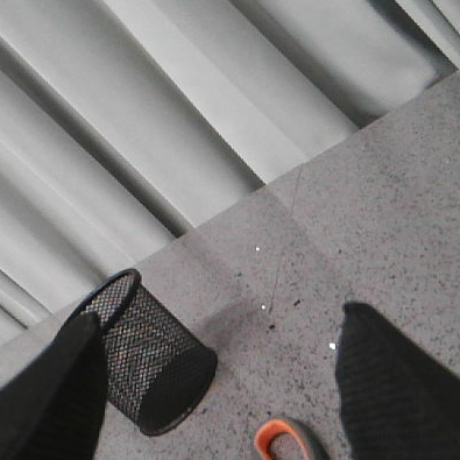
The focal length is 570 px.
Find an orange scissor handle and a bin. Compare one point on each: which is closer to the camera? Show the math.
Orange scissor handle: pixel (283, 452), depth ≈ 32.8 cm
Bin: pixel (151, 369), depth ≈ 40.6 cm
Comparison: 32.8 < 40.6
Closer to the camera: orange scissor handle
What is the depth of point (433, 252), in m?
0.370
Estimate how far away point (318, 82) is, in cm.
63.7
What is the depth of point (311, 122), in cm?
62.1
